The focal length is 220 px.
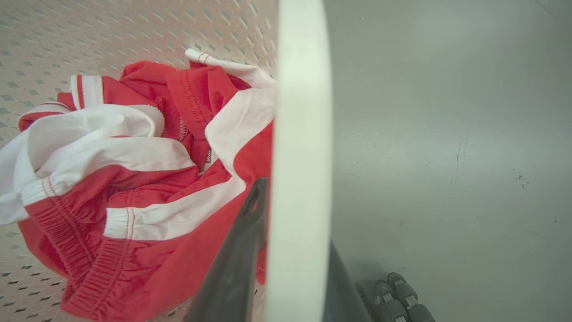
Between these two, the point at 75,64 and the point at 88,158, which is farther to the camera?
the point at 75,64

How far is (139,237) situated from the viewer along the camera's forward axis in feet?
0.445

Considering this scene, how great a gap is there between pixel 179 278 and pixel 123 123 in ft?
0.365

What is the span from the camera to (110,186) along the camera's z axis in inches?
5.91

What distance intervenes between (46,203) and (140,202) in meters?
0.057

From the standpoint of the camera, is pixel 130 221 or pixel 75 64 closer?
pixel 130 221

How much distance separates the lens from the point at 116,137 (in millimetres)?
147

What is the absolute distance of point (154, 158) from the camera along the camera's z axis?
5.96 inches

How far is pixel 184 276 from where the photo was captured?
4.77 inches

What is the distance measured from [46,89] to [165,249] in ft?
0.636

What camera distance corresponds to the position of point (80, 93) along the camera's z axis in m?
0.171

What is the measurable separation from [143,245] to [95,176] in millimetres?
55

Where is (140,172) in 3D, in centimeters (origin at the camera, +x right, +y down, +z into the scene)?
(-9.9, 0.8, 15.1)

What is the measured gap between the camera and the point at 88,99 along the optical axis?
0.563 feet

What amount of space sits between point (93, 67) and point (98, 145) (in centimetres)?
10.4

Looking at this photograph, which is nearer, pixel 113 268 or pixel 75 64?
pixel 113 268

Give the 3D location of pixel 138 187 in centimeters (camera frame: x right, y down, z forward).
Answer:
(-10.1, 1.8, 15.1)

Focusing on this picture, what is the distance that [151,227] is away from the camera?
138 mm

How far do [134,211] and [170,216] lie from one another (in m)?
0.021

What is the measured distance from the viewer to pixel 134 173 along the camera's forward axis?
15.0 centimetres

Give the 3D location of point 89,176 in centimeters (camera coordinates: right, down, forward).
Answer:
(-12.7, 1.0, 14.1)
